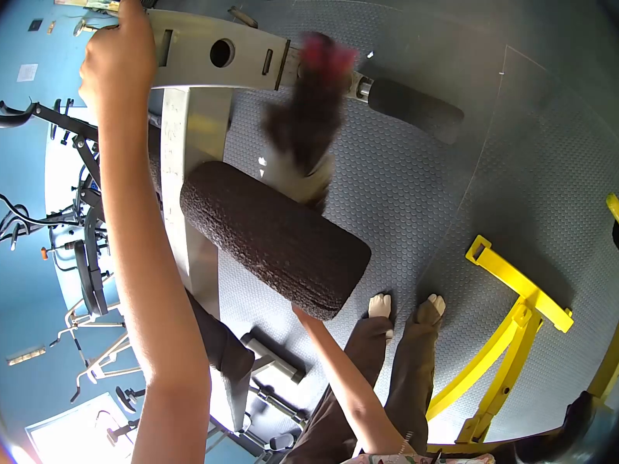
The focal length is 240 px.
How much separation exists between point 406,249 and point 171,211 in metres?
0.749

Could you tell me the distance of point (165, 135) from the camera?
18.1cm

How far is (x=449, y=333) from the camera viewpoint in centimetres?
75.5

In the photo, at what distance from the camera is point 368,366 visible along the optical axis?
0.706 meters

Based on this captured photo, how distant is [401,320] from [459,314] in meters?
0.236

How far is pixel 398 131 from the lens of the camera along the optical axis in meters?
0.725

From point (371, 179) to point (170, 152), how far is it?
2.357 feet

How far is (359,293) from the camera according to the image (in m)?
0.891

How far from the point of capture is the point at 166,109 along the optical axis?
169mm

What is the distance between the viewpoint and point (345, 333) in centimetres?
95.9

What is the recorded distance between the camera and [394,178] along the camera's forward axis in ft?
2.507

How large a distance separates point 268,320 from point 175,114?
115.5 cm

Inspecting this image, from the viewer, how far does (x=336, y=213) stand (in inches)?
34.48

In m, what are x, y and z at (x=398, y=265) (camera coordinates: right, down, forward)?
(0.318, 0.120, 0.806)

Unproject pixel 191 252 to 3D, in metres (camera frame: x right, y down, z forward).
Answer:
(-0.133, 0.024, 0.246)

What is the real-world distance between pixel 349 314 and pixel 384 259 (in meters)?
0.282

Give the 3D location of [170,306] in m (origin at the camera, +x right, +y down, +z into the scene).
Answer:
(-0.098, 0.053, 0.143)
